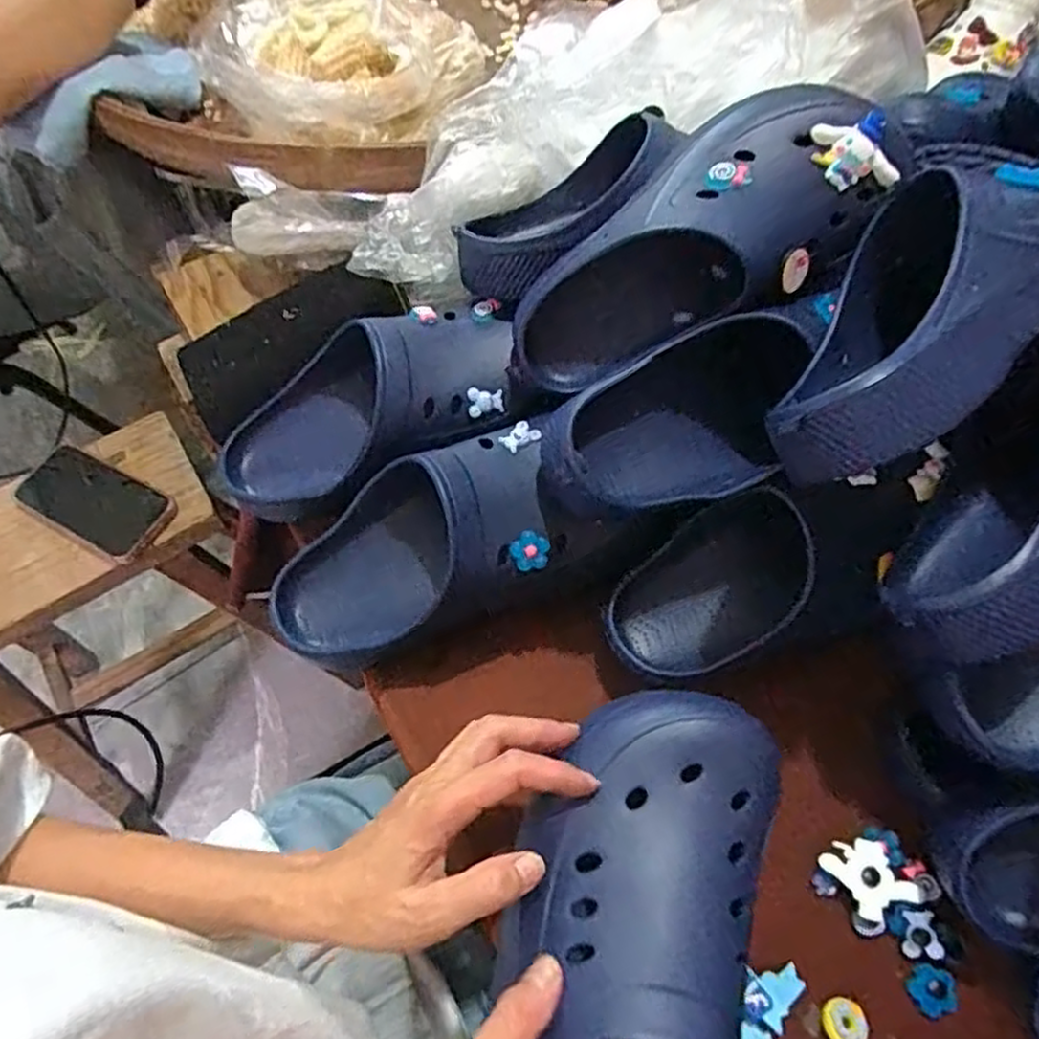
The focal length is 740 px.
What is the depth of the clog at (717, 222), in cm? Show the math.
Endpoints: (517, 307), (872, 108)
Physical size ≈ 25.4 cm
Size in the image = √((872 - 517)² + (307 - 108)²) = 407 px
Depth = focal length · physical size / size in the image = 740 · 25.4 / 407 = 46.2 cm
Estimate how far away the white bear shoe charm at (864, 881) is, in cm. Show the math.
Endpoints: (820, 854), (879, 935)
Physical size ≈ 6.0 cm
Size in the image = √((879 - 820)² + (935 - 854)²) = 100 px
Depth = focal length · physical size / size in the image = 740 · 6.0 / 100 = 44.4 cm
